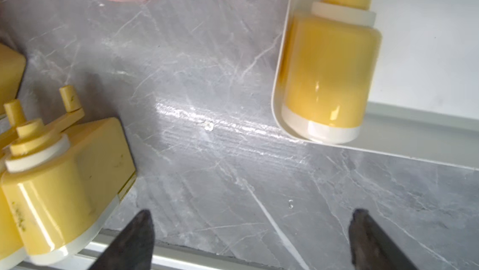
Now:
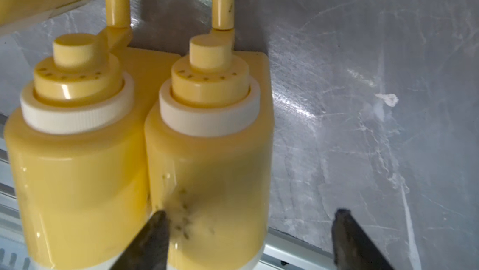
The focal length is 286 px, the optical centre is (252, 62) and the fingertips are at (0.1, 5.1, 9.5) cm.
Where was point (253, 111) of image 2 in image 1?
[60, 149]
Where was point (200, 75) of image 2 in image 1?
[22, 142]
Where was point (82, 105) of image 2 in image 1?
out of view
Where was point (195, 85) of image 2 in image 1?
[22, 145]
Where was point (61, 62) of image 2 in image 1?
out of view
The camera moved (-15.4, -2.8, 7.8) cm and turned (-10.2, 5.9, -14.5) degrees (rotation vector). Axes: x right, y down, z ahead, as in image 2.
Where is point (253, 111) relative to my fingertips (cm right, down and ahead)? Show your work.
Same point in image 1: (60, 149)
Lens distortion: small
Without the rotation = (60, 149) rotated by (10.2, -5.9, 14.5) degrees = (9, 44)
Shift in x = 9 - 253 = -244 px
Pixels from centre = 9 - 252 = -243 px
Depth = (focal length * move right - pixels from centre * move ahead) / shift = (286 * (-15.4) - (-243) * 7.8) / (-244) = (-4404.4 - (-1895.4)) / (-244) = -2509 / (-244) = 10.3 cm
Right of the camera ~ 0.0 cm
Down from the camera ~ 1.6 cm
Offset = (right, down, depth) - fingertips = (0.0, 1.6, 10.3) - (0.1, 5.1, 9.5) = (-0.1, -3.5, 0.8) cm
Between the fingers? no
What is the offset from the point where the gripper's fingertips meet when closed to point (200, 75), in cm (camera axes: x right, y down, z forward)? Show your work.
Same point in image 1: (22, 142)
Lens distortion: small
Without the rotation = (22, 142) rotated by (10.2, -5.9, 14.5) degrees = (-34, 27)
Shift in x = -34 - 200 = -234 px
Pixels from centre = -34 - 252 = -286 px
Depth = (focal length * move right - pixels from centre * move ahead) / shift = (286 * (-15.4) - (-286) * 7.8) / (-234) = (-4404.4 - (-2230.8)) / (-234) = -2173.6 / (-234) = 9.3 cm
Right of the camera = (x - centre x) * depth / focal length = (200 - 252) * 9.3 / 286 = -1.7 cm
Down from the camera = (y - centre y) * depth / focal length = (75 - 62) * 9.3 / 286 = 0.4 cm
Offset = (right, down, depth) - fingertips = (-1.7, 0.4, 9.3) - (0.1, 5.1, 9.5) = (-1.8, -4.7, -0.2) cm
Between the fingers? no
